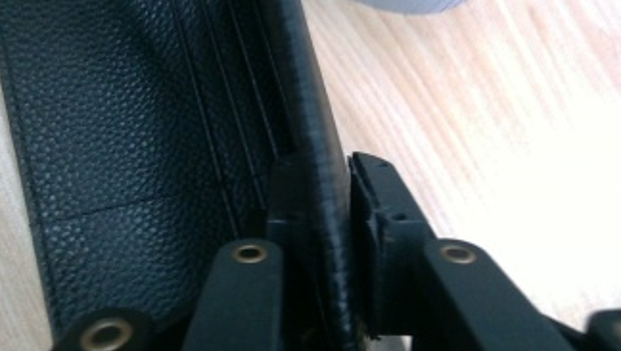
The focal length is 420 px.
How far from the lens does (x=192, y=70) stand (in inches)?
5.49

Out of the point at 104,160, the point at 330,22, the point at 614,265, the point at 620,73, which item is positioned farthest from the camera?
the point at 620,73

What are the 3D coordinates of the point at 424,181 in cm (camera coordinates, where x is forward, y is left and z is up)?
(17.9, -4.8, -0.2)

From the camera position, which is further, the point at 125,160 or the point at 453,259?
the point at 125,160

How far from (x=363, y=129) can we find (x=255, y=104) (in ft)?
0.16

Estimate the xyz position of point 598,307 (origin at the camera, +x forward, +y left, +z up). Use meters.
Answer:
(0.205, -0.137, -0.063)

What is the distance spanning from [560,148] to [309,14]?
0.15 metres

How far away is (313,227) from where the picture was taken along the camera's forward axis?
0.258 feet

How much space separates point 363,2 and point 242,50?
0.221ft

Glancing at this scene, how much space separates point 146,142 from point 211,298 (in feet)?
0.24

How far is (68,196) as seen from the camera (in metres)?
0.12

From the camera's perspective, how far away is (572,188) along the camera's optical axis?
0.712 ft

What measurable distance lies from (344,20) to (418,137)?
61 millimetres

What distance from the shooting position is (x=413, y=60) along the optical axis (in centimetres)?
19.3

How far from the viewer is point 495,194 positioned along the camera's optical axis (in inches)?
7.66

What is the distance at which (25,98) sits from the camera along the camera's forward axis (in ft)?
0.40

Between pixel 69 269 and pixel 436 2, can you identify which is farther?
pixel 436 2

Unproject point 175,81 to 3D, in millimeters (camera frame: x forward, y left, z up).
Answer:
(134, 44, 31)

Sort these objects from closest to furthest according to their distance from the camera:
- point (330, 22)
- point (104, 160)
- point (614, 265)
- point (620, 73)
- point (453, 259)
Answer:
point (453, 259), point (104, 160), point (330, 22), point (614, 265), point (620, 73)

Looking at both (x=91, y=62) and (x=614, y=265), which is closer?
(x=91, y=62)

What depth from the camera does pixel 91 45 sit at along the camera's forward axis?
120 millimetres

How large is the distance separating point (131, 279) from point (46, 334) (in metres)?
0.03

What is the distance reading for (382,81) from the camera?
0.18 meters
